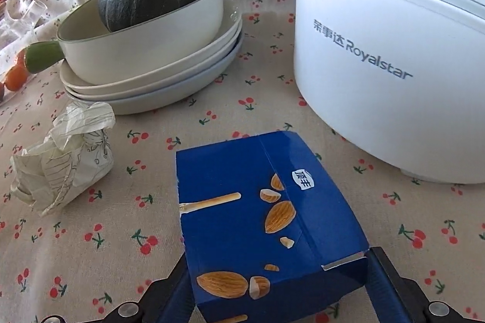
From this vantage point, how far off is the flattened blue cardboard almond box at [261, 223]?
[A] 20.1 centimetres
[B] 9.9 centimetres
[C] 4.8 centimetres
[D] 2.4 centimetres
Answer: [B] 9.9 centimetres
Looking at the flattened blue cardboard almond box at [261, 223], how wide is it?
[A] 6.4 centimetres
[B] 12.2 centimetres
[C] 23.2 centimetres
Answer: [A] 6.4 centimetres
